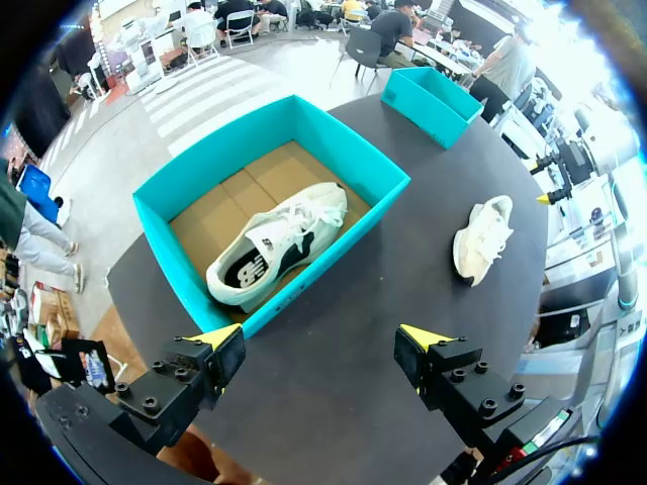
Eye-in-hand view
[request] Work out how far the point at [294, 382] is from the camera's viewpoint. Give it in centimeters. Roughly is fine. Say it as you would aloud.
[reply] thirty-two centimetres
[request] Work out how far the point at [242, 416] is from the camera's viewpoint. Give it in centimeters. Roughly is fine. Say it as you would aloud.
[reply] twenty-eight centimetres
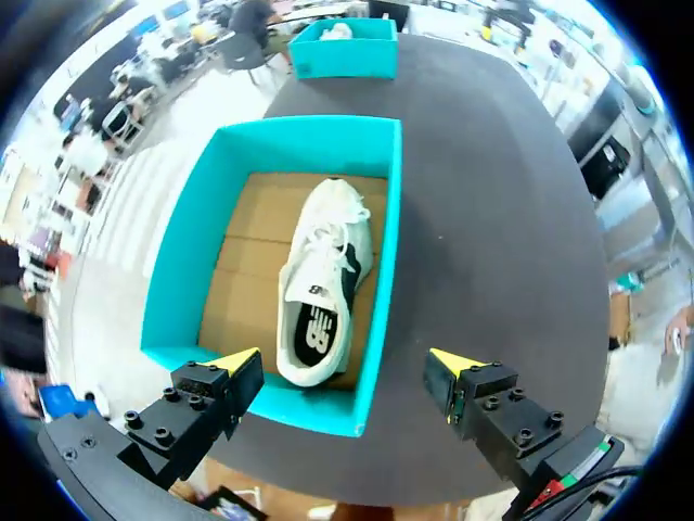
[request] Work out how far the point at [247, 214] is from the camera's viewpoint. Give it in centimeters. Roughly is fine. Say it as you would aloud.
[reply] thirty-nine centimetres
[request] Work out how far the point at [297, 94] is from the camera's viewpoint. Give it in centimeters. Roughly is fine. Say it as you would aloud.
[reply] fifty centimetres
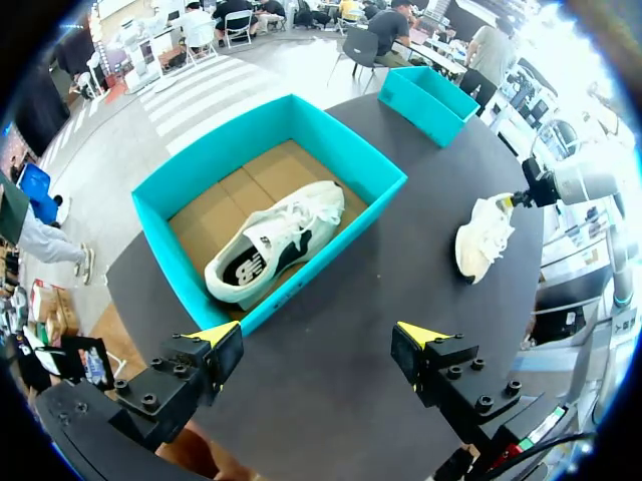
[request] Work out how far the point at [164, 197] is from the camera's viewpoint. Give it in centimeters. Roughly is fine. Say it as you would aloud.
[reply] thirty-two centimetres
[request] Work out how far the point at [291, 178] is from the camera's viewpoint. Give it in centimeters. Roughly is fine. Say it as you would aloud.
[reply] forty-four centimetres
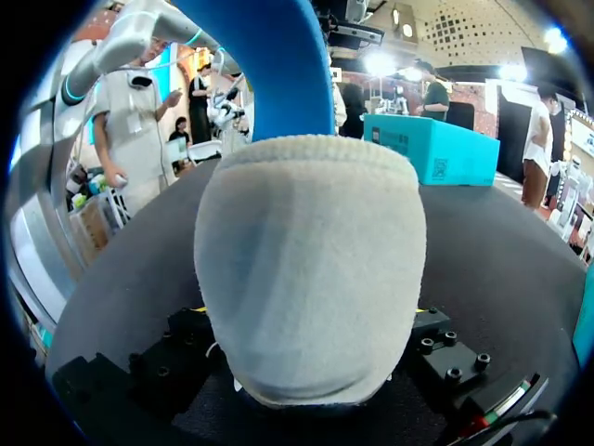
[request] Work out how far the point at [355, 154] is from the camera's viewpoint. Give it in centimeters. Roughly is fine. Say it as you would aloud.
[reply] four centimetres
[request] Work out how far the point at [177, 207] is from the camera's viewpoint. Give it in centimeters. Roughly is fine. Say it as you would aloud.
[reply] thirty-two centimetres
